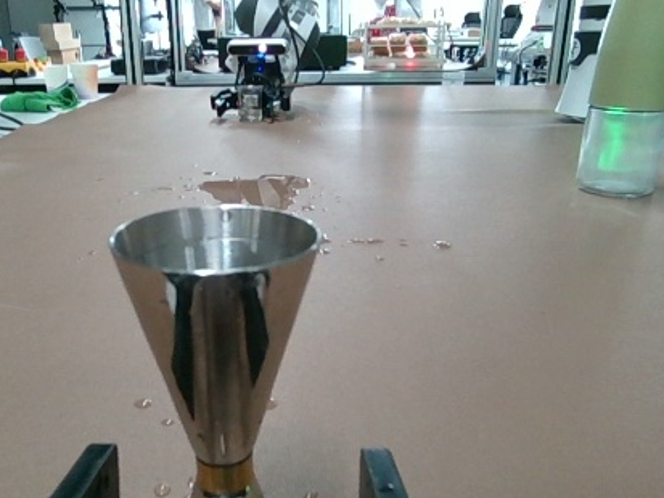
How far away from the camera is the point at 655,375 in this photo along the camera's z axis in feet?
1.042

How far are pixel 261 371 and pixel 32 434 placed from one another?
17.1 centimetres

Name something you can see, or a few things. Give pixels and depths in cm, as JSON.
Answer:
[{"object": "jigger", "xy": [216, 351], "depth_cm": 12.3}]

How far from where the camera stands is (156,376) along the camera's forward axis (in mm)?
298

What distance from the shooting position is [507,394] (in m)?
0.297

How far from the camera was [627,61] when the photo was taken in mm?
608

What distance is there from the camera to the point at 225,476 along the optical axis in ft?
0.501

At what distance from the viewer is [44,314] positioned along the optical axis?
36.0cm

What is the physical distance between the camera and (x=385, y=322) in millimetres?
365

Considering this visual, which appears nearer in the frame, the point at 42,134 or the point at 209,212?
the point at 209,212

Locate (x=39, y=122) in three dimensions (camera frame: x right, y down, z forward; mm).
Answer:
(-577, -249, 1183)

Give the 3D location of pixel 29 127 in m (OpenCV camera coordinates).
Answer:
(-0.528, -0.213, 1.047)

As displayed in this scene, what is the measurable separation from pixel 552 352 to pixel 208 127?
831 mm

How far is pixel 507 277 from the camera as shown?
17.16 inches

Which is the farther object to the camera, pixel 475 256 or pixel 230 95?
pixel 230 95

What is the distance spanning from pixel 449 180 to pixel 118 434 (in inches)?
20.27

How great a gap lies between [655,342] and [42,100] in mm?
1352
